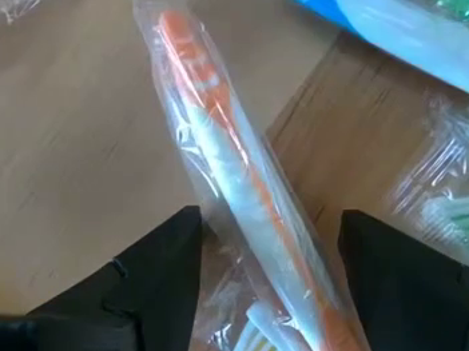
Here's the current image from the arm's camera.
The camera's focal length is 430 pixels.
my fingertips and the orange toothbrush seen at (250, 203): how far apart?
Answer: ~15 millimeters.
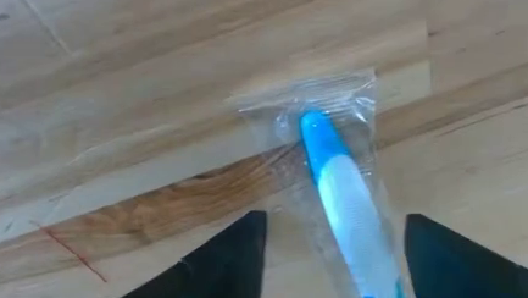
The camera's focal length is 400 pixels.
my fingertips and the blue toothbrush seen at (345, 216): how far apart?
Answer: ~14 millimeters.
